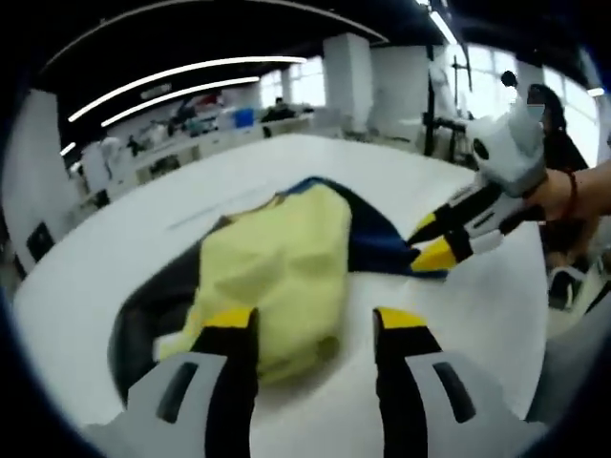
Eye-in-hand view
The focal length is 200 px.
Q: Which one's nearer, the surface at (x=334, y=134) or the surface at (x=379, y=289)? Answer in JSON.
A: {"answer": "surface at (x=379, y=289)"}
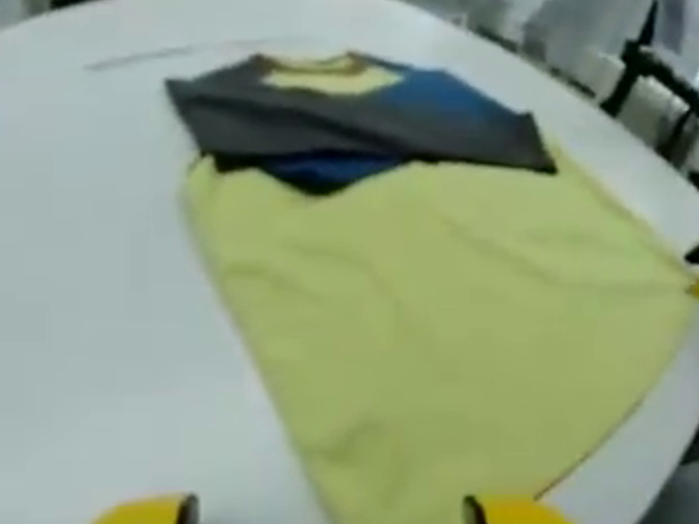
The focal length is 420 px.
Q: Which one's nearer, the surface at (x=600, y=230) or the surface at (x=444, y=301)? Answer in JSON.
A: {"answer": "surface at (x=444, y=301)"}
